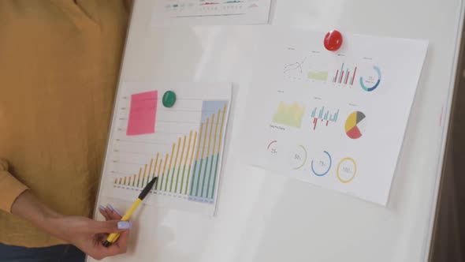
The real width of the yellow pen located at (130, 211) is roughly 1.0 centimetres.
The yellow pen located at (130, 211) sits 97.6 centimetres from the camera.
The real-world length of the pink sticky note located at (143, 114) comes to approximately 7.3 centimetres.
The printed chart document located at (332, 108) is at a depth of 84.1 centimetres.
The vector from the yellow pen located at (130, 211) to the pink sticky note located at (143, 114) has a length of 16.3 centimetres.
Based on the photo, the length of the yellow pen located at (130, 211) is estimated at 13.9 centimetres.
